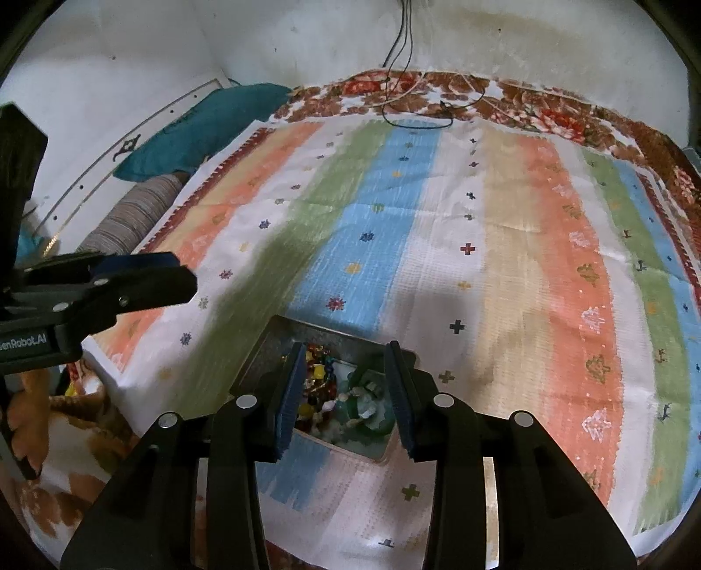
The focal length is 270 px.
farther target (the surface at <198, 267>, the surface at <161, 324>): The surface at <198, 267>
Distance (the surface at <242, 118>, the surface at <198, 267>): 26 in
distant one of the surface at <452, 96>, the surface at <543, 367>: The surface at <452, 96>
the surface at <242, 118> farther than the surface at <433, 260> by: 17 in
depth to the surface at <570, 243>: 12 in
point-to-point distance the surface at <161, 324>–the surface at <543, 367>: 20 in
